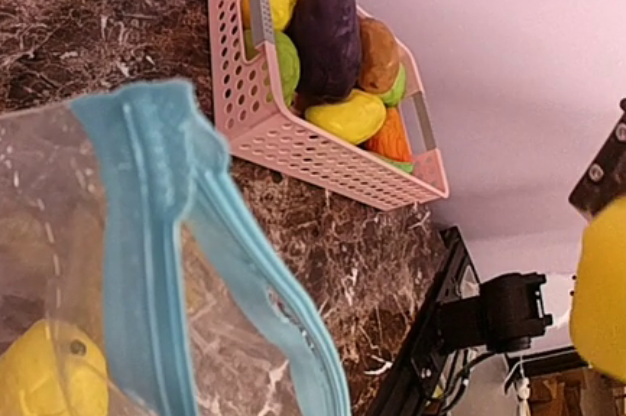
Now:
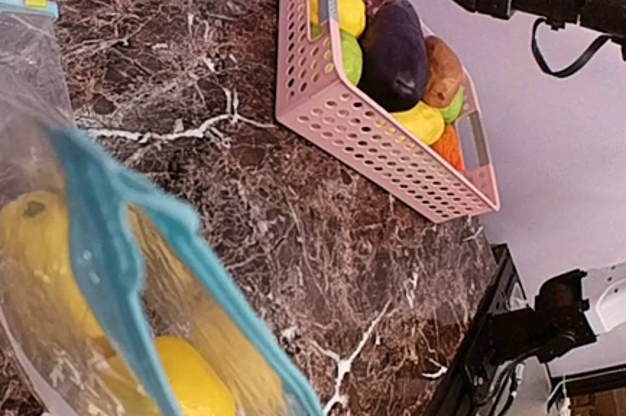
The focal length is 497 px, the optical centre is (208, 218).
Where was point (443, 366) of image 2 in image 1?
[387, 361]
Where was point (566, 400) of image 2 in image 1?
[524, 380]
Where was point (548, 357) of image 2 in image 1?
[499, 350]
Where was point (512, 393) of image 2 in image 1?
[464, 381]
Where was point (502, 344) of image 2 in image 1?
[451, 334]
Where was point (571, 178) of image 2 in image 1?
[522, 160]
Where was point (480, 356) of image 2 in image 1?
[428, 347]
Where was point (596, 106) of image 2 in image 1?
[547, 86]
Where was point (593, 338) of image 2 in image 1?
[544, 328]
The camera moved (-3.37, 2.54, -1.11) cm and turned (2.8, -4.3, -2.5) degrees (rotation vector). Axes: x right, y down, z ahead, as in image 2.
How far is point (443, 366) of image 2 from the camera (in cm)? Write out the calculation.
Same point in image 1: (387, 361)
Lens distortion: too large to triangulate
Depth ≈ 47.4 cm
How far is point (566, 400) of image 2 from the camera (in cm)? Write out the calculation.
Same point in image 1: (524, 380)
Lens distortion: too large to triangulate
Depth ≈ 69.0 cm
